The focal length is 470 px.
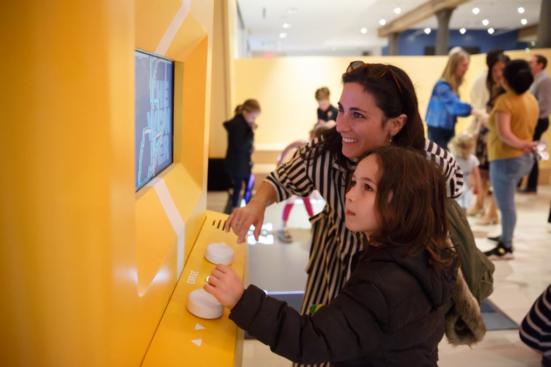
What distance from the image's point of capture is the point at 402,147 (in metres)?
1.12

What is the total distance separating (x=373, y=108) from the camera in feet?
4.37

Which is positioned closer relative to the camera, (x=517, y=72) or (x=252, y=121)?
(x=517, y=72)

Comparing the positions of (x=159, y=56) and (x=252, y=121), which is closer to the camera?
(x=159, y=56)

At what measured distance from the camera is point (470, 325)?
5.19 ft

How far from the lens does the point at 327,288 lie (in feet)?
5.49

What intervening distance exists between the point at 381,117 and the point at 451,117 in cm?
326

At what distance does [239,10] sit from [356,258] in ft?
32.5

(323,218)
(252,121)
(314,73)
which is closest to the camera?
(323,218)

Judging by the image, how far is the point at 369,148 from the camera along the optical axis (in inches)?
53.4

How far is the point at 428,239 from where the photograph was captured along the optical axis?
1.05 m

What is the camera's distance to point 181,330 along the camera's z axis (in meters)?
1.08

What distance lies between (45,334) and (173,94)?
93 cm

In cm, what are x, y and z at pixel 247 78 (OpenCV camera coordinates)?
(-45, -170, 752)

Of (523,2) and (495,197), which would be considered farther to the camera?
(523,2)

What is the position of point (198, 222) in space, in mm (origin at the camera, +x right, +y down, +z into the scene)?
(-271, 136, 1643)

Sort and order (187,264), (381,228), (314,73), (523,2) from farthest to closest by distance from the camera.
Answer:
(523,2) > (314,73) > (187,264) > (381,228)

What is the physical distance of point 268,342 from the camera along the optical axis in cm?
97

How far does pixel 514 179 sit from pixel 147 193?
3.44m

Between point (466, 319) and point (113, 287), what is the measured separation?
1.26 m

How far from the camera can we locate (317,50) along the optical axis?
20.2 m

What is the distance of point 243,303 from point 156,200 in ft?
1.14

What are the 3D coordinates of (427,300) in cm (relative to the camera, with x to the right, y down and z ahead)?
(33, 26, 102)
